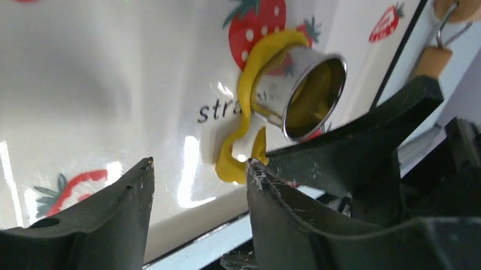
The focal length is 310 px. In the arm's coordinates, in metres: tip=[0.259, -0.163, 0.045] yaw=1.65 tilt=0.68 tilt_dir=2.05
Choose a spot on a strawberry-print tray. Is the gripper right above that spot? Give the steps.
Strawberry-print tray: at (79, 48)
Going straight down, the gripper lands at: (161, 129)
Error right in the image ≈ -0.033 m
Error up in the image ≈ 0.056 m
Image right, in the arm's axes = (cos(yaw), sin(yaw)) = (cos(1.65), sin(1.65)) = (-0.079, 0.997)
Image up, in the arm's axes = (-sin(yaw), cos(yaw)) = (-0.997, -0.079)
Move = error right × image right + error up × image up = -0.033 × (-0.079, 0.997) + 0.056 × (-0.997, -0.079) = (-0.053, -0.037) m
New position = tip + move = (0.259, -0.163) + (-0.053, -0.037) = (0.206, -0.200) m
Distance to move = √((-0.053)² + (-0.037)²) = 0.065 m
Lined up (within 0.02 m)? 0.065 ≥ 0.02, so no
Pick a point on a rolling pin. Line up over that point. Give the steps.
Rolling pin: at (469, 2)
Going straight down, the gripper lands at: (161, 129)
Error right in the image ≈ 0.341 m
Error up in the image ≈ 0.022 m
Image right, in the arm's axes = (cos(yaw), sin(yaw)) = (cos(1.65), sin(1.65)) = (-0.079, 0.997)
Image up, in the arm's axes = (-sin(yaw), cos(yaw)) = (-0.997, -0.079)
Move = error right × image right + error up × image up = 0.341 × (-0.079, 0.997) + 0.022 × (-0.997, -0.079) = (-0.049, 0.338) m
New position = tip + move = (0.259, -0.163) + (-0.049, 0.338) = (0.210, 0.175) m
Distance to move = √((-0.049)² + 0.338²) = 0.342 m
Lined up to begin with (within 0.02 m)? 0.342 ≥ 0.02, so no
